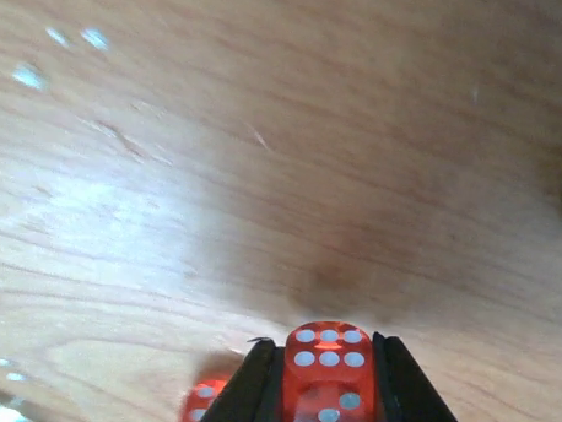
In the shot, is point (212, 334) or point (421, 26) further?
point (212, 334)

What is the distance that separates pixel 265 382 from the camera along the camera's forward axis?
0.082m

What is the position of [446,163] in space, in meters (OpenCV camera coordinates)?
(0.032, -0.009, 0.090)

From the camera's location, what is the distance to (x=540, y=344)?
104 mm

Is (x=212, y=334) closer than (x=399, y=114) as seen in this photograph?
No

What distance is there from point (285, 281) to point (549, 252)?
0.055 meters

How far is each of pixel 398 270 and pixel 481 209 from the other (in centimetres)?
2.1

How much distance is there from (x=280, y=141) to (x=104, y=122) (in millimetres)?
33

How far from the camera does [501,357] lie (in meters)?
0.107

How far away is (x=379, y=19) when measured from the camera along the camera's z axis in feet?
0.264

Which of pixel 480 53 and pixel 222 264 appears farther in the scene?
pixel 222 264

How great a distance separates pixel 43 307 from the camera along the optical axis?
0.112 metres

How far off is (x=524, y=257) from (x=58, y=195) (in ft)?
0.315

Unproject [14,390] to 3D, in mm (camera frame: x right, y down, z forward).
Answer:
(-64, 43, 123)

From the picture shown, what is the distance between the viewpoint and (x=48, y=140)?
0.095 meters

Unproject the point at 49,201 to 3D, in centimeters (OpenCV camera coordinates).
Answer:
(-4.7, -0.2, 10.1)

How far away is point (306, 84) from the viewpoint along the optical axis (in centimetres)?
8.6

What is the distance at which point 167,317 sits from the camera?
0.361 ft

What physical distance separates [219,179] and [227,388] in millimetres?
39

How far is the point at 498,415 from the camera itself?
0.114 m

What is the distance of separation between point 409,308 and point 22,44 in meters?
0.091
